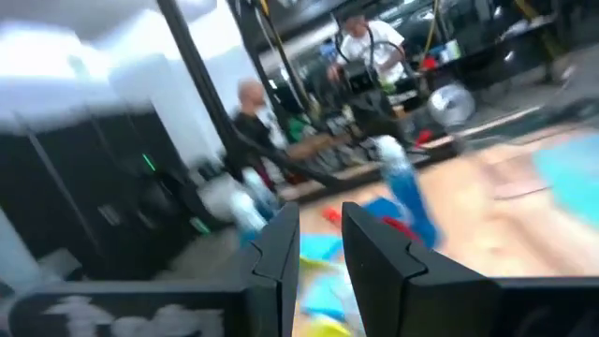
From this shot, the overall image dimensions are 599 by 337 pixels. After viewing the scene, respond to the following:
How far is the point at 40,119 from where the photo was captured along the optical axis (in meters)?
2.396

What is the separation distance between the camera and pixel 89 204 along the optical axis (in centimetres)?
248.2

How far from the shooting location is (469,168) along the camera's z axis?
61.1cm

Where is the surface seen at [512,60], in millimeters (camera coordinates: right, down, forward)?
(2545, -1251, 3572)

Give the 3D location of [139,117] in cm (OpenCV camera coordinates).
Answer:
(-171.6, -52.5, 328.8)

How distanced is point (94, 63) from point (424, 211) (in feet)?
11.863

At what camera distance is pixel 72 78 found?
279.7cm

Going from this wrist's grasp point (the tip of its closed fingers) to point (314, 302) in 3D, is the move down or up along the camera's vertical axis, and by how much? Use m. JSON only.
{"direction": "down", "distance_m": 0.163}

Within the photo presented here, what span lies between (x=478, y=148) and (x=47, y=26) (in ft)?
11.745

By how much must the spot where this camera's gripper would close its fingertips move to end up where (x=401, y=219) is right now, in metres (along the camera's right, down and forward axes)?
(0.138, 0.058, 0.324)

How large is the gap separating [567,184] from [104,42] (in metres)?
3.818

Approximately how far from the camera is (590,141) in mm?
395

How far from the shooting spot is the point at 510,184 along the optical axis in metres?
0.492

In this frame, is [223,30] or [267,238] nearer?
[267,238]

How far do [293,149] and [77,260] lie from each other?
1820 mm

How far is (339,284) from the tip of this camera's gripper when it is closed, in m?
0.345

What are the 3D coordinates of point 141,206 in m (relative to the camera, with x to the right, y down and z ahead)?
(-1.511, 0.392, 2.930)

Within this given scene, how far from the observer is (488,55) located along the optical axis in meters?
3.607

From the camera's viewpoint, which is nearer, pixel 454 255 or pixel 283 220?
pixel 283 220

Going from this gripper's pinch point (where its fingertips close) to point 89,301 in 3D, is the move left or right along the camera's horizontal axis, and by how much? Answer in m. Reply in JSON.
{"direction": "left", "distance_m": 0.034}

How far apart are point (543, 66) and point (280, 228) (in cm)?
464.1

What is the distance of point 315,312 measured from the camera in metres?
0.389

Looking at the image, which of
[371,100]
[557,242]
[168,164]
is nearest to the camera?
[557,242]

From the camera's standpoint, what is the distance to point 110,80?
3.234 m

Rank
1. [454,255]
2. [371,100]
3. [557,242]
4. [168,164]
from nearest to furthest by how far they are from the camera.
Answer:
[557,242]
[454,255]
[371,100]
[168,164]

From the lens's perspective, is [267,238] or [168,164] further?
[168,164]

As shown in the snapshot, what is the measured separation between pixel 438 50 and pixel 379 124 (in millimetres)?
3755
